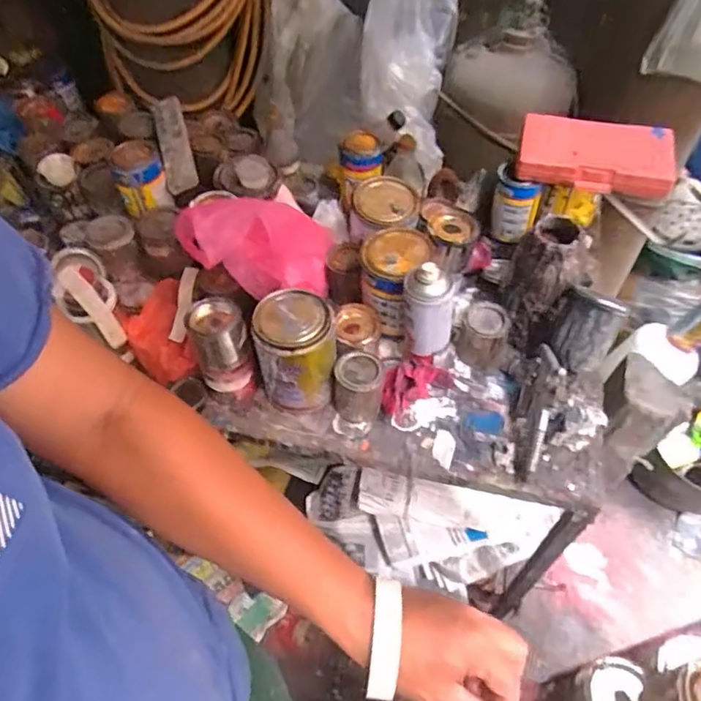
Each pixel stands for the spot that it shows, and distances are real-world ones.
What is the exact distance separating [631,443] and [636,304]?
367mm

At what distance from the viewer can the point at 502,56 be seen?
105.4 centimetres

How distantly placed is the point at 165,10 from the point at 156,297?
76.1cm

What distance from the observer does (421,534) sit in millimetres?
1142

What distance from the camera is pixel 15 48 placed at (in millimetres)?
1437

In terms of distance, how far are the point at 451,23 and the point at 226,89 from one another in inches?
21.60

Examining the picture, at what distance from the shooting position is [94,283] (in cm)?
74.6

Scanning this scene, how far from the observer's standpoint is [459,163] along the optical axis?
4.103 feet

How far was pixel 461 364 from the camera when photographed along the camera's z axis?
85.3cm

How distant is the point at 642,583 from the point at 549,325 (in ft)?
2.82

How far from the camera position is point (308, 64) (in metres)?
1.17

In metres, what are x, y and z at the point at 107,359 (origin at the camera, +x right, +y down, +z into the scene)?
(-0.166, 0.006, 0.391)

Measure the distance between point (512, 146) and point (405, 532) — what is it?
778 millimetres

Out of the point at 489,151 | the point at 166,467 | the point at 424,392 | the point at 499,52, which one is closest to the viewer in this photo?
the point at 166,467

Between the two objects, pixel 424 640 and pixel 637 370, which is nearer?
pixel 424 640

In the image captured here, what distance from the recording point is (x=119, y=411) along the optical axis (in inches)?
15.32

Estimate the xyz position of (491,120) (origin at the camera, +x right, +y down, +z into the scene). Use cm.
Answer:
(26.1, -42.7, 106.6)

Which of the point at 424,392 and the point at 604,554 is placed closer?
the point at 424,392

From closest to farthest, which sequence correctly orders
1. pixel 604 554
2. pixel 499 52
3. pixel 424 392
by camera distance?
1. pixel 424 392
2. pixel 499 52
3. pixel 604 554

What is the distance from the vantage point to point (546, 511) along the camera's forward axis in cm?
115.5

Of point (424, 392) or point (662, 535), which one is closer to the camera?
point (424, 392)

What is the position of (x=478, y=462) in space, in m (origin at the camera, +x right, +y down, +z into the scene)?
(0.170, 0.148, 0.762)

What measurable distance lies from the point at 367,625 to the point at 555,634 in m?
1.12
